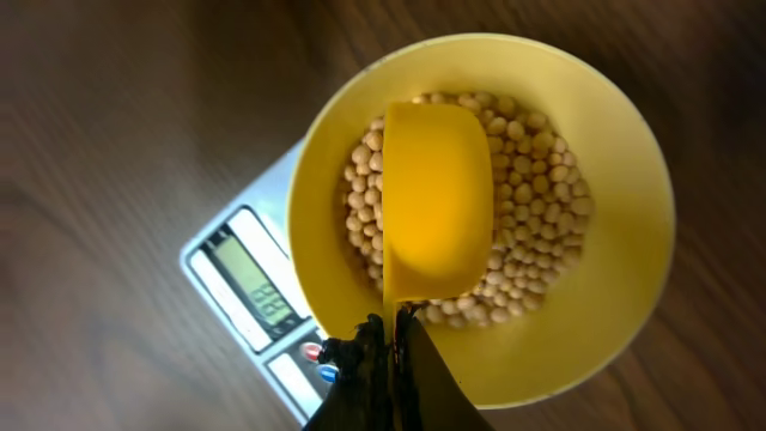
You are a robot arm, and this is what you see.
1. With the gripper at the image centre, which of its sides is less likely to bump the bowl at [517, 360], right or left?
left
2. In a right-to-left scan of the image, is the bowl at [517, 360] met before or after the midpoint?
before
